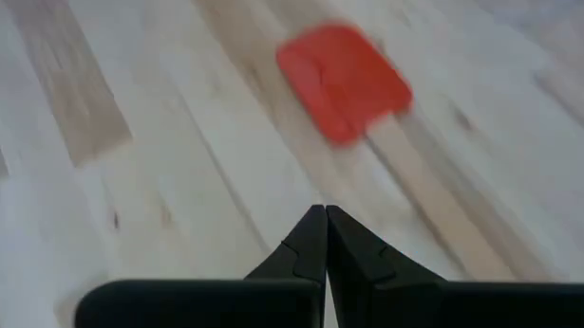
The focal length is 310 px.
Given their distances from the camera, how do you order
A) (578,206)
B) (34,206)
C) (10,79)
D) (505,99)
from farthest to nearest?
(10,79), (34,206), (505,99), (578,206)

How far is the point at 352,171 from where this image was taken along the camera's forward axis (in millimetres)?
193

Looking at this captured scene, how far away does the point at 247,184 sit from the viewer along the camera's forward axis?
7.84 inches

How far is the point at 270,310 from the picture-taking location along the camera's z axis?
3.5 cm

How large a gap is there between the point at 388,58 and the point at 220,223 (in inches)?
6.19

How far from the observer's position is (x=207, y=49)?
0.232 m

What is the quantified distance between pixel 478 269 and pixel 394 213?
54 mm

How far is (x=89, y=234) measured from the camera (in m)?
0.204

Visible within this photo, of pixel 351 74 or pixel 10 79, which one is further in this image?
pixel 10 79

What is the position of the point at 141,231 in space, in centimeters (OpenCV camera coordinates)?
(-9.7, 4.4, 20.0)

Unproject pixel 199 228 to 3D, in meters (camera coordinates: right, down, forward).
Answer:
(-0.058, 0.041, 0.195)

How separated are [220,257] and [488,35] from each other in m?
0.229

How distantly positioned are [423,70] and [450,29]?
0.038 metres

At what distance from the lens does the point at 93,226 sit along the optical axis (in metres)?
0.205

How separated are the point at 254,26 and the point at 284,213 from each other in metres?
0.143

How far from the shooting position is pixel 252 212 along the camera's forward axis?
193mm

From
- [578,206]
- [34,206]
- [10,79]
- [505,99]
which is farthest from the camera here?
[10,79]

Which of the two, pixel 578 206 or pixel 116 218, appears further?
pixel 116 218

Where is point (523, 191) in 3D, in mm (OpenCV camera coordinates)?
(136, 16, 176)

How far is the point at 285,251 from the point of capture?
2.72 inches

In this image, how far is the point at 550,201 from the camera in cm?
17.3
